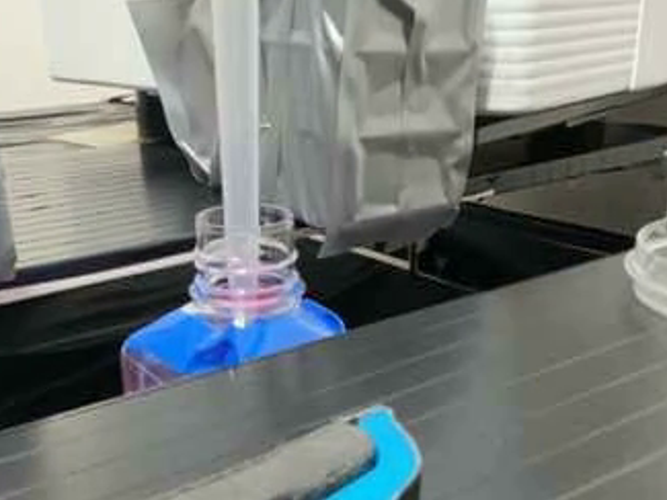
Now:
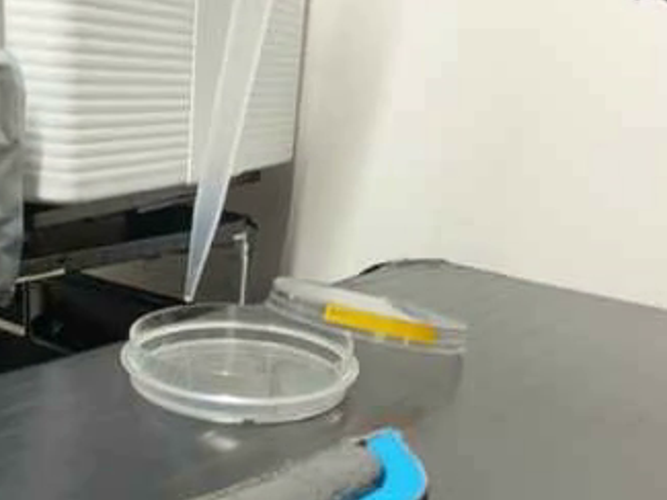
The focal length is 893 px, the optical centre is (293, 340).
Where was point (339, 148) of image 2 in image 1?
out of view
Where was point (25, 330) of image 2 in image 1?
[410, 265]
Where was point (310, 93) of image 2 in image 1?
out of view
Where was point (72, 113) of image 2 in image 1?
[529, 12]
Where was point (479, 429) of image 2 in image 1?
out of view
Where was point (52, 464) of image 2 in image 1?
[597, 381]
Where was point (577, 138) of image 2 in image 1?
out of view
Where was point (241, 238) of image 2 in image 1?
out of view
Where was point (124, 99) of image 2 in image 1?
out of view
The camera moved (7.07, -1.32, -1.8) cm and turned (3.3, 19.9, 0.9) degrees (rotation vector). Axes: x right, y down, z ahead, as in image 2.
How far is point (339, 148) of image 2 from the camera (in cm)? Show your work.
Match in image 1: out of view, so can't triangulate
Depth ≈ 76.8 cm
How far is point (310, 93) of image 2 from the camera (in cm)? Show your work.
Match in image 1: out of view, so can't triangulate
Depth ≈ 76.7 cm
